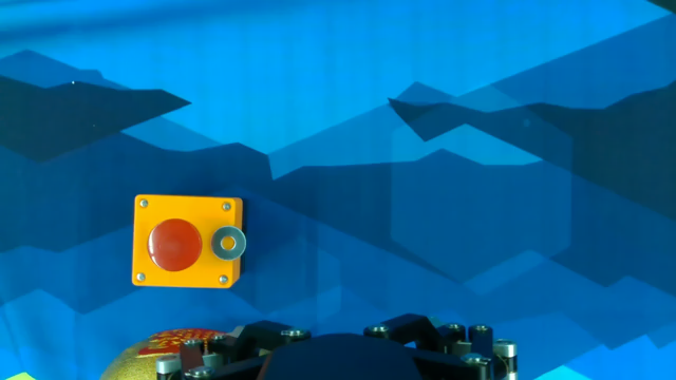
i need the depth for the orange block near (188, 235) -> About 36.3cm.
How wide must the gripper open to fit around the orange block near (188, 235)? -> About 8.8cm.
